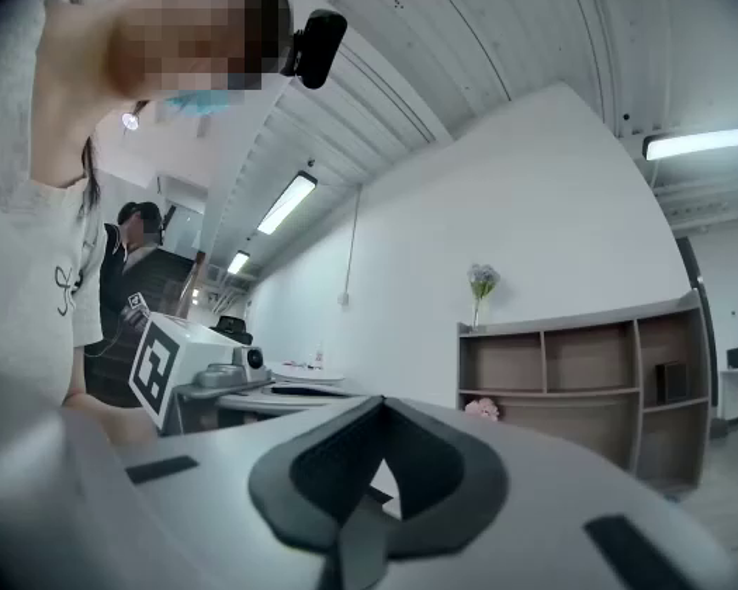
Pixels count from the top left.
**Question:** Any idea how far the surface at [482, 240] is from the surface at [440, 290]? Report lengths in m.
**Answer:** roughly 0.336 m

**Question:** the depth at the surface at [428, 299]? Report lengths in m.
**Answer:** 1.113 m from the camera.

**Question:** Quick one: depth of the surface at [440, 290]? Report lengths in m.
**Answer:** 1.072 m from the camera.

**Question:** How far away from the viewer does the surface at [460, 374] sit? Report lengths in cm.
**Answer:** I'd estimate 72.6 cm.

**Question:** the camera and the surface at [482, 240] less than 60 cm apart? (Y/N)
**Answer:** N.

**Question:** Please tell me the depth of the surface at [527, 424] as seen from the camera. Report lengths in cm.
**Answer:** I'd estimate 58.5 cm.

